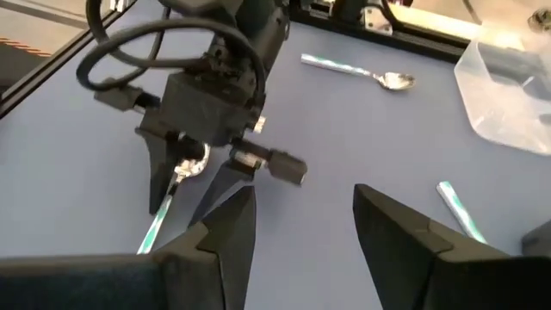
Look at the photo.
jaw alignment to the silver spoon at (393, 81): 17.2 centimetres right and 1.1 centimetres up
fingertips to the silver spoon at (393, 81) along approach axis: 35.1 centimetres
